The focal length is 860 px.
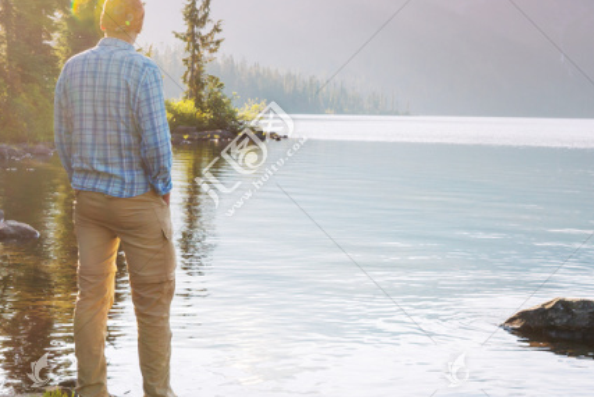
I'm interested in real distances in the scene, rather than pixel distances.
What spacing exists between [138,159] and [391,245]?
1948 centimetres

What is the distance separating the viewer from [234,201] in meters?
38.1

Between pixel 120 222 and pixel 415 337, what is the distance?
8313 mm

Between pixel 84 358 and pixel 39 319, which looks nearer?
pixel 84 358

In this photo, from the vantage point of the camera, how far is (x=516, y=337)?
15.5 m

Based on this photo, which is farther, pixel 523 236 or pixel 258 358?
pixel 523 236

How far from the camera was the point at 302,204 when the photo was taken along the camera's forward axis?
1516 inches

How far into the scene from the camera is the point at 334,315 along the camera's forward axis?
16620 mm

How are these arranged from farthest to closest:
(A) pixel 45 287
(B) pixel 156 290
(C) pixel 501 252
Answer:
(C) pixel 501 252 → (A) pixel 45 287 → (B) pixel 156 290

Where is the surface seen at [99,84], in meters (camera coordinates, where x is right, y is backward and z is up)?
(-1.83, -7.89, 1.06)

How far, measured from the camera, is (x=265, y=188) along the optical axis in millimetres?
46030

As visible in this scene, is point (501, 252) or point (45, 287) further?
point (501, 252)

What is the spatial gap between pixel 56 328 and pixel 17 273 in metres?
4.96

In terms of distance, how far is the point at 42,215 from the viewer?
28.6 metres

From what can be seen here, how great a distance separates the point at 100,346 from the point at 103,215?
138 cm

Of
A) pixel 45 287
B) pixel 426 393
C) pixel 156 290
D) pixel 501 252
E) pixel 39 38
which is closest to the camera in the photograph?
pixel 156 290

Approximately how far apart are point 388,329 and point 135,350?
485cm

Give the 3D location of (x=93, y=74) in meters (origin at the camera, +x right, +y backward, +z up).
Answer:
(-1.89, -7.89, 1.15)

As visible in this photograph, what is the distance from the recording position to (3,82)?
61083mm

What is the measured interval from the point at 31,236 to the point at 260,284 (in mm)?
7890

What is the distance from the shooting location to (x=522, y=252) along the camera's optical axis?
2630cm

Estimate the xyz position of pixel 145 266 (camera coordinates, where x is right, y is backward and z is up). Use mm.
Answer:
(-1430, -8097, -639)

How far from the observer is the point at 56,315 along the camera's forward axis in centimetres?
1487
